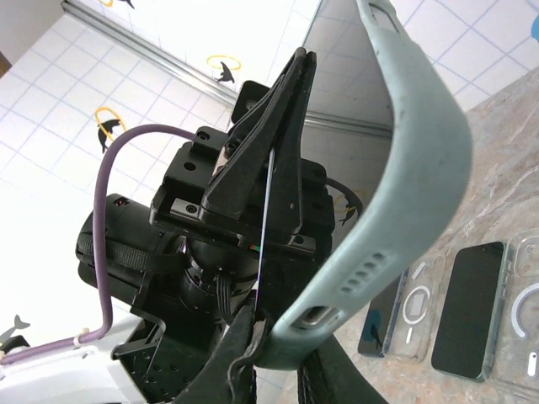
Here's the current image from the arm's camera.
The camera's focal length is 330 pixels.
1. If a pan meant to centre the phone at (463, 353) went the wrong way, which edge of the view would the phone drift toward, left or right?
right
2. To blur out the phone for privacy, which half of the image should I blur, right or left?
right
